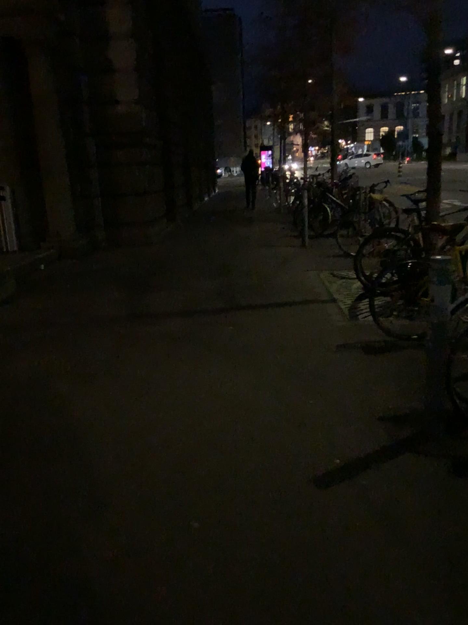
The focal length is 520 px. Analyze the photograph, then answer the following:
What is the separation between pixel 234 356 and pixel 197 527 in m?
1.88

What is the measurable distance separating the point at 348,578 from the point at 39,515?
1285mm

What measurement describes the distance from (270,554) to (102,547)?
2.13ft

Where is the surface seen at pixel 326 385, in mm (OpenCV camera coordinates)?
(614, 525, 3385)

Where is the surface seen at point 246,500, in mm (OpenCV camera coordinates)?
(58, 851, 2258)

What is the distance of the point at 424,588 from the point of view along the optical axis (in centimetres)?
178

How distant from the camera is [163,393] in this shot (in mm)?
3305

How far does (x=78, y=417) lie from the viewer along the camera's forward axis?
303 cm

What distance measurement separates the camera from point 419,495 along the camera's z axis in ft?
7.40

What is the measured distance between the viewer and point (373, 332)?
14.5 feet

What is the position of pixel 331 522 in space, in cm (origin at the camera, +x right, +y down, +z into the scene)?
(40, 88, 210)

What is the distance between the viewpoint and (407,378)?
350 centimetres

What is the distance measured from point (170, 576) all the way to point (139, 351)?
7.57 ft

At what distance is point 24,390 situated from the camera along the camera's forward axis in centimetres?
340

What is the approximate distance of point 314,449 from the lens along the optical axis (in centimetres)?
265

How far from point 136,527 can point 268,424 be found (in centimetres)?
102

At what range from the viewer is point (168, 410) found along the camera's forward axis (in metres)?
3.08

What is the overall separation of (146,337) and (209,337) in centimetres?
54
